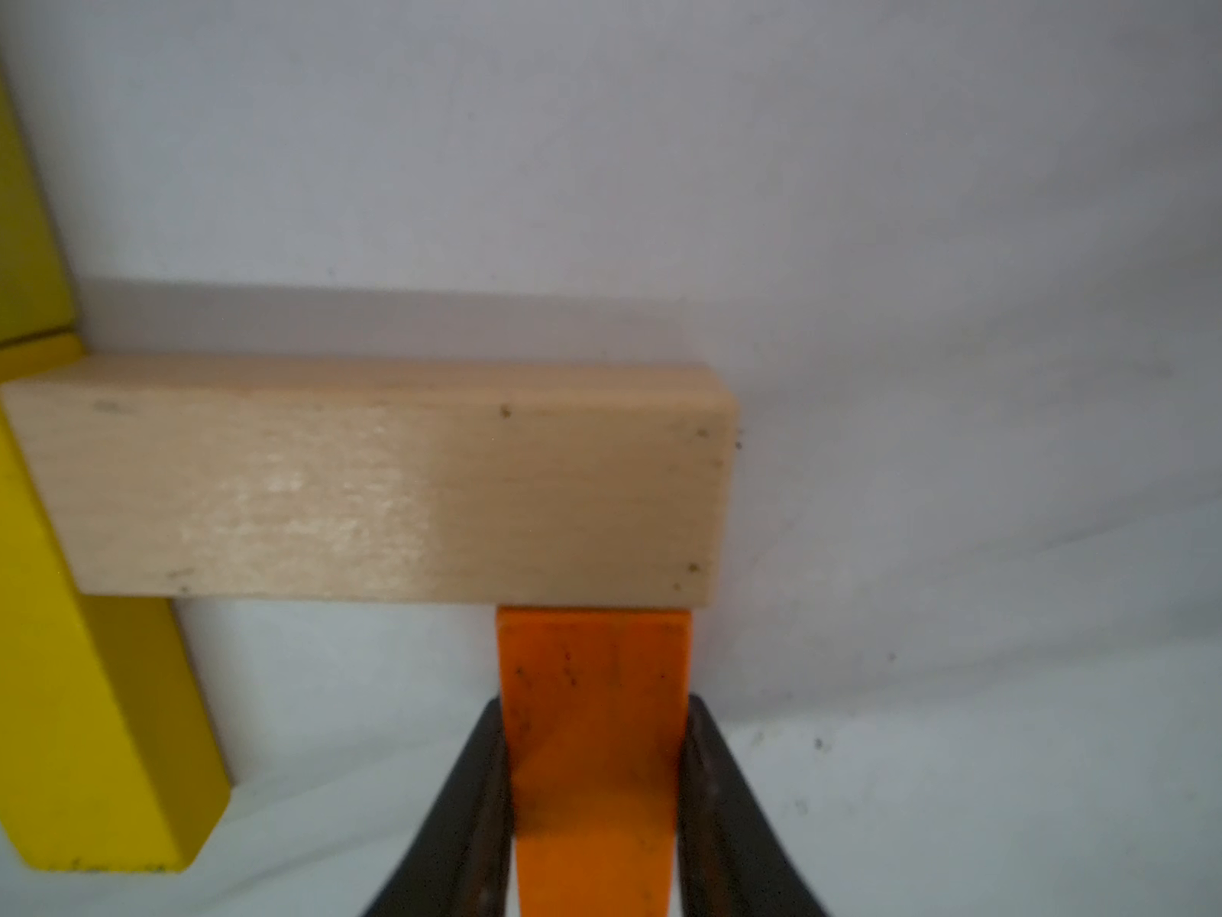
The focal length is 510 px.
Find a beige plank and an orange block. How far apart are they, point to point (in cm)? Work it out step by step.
Beige plank: at (227, 475), depth ≈ 6.4 cm
Orange block: at (594, 670), depth ≈ 7.2 cm
Difference in the image plane ≈ 5.3 cm
Depth difference = 7.2 − 6.4 = 0.8 cm
Distance = √(difference in the image plane² + depth difference²) = √(5.3² + 0.8²) = 5.4 cm
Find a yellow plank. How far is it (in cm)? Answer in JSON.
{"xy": [54, 673], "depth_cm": 7.4}
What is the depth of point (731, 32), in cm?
5.9
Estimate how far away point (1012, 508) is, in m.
0.081
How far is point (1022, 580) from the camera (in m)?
0.086
